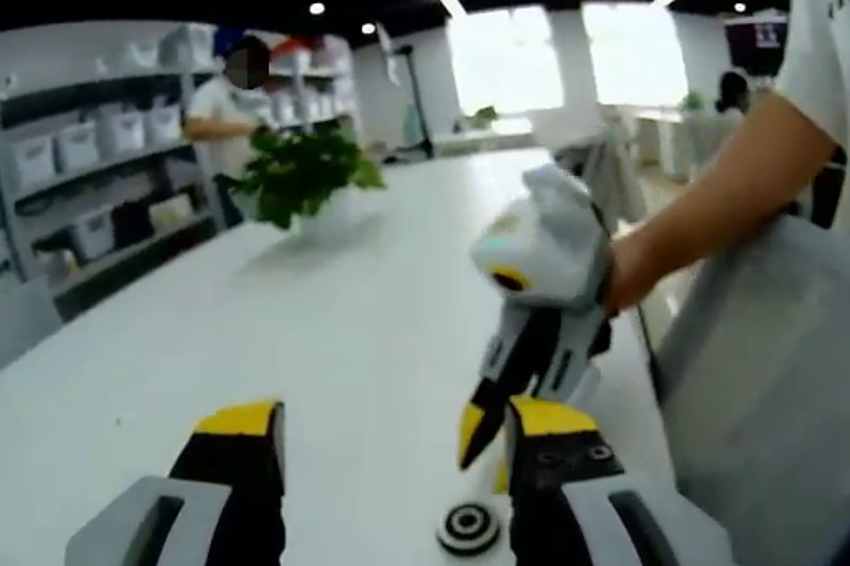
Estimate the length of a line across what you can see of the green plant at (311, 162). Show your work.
Real size ≈ 28.5 cm
Opposite edges: (243, 191), (355, 144)
Size in pixels = √((355 - 243)² + (191 - 144)²) = 121 px
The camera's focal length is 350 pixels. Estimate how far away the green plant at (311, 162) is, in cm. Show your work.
Depth = focal length · real size / size in pixels = 350 · 28.5 / 121 = 82.4 cm
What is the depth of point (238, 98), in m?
1.478
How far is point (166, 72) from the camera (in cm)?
183.3
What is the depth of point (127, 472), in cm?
23.7
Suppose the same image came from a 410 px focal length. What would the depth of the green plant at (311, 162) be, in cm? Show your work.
Depth = focal length · real size / size in pixels = 410 · 28.5 / 121 = 96.6 cm
